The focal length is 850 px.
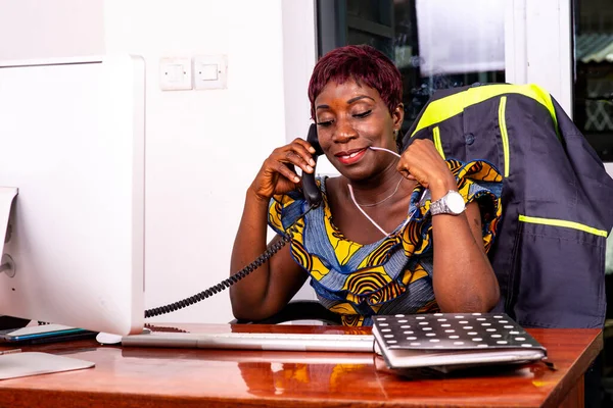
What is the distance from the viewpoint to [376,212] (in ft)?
6.50

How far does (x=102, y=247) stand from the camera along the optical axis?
1109 mm

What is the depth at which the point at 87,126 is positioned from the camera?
3.61 ft

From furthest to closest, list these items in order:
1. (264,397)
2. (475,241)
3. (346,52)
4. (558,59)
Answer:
(558,59)
(346,52)
(475,241)
(264,397)

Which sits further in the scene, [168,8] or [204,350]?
[168,8]

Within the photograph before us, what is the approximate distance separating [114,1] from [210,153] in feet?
2.01

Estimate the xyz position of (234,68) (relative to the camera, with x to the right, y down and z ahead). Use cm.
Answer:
(-23, -43, 271)

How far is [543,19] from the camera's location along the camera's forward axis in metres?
2.66

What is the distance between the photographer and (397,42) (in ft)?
9.30

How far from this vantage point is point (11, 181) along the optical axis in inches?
46.3

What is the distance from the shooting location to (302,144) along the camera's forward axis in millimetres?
1940

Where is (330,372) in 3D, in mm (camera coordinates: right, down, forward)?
(32, 224, 1120)

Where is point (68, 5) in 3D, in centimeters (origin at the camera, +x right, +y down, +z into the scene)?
(-79, -66, 282)

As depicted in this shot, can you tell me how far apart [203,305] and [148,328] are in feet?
4.07

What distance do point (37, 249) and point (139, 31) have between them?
1753 millimetres

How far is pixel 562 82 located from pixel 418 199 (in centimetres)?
109

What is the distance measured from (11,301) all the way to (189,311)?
1.58 meters

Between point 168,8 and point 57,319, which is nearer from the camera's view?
point 57,319

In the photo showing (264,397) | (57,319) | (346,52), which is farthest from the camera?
(346,52)

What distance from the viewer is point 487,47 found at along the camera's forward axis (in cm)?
275

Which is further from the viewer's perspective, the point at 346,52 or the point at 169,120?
the point at 169,120

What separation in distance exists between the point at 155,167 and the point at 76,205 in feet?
5.57

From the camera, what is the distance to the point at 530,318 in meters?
1.83
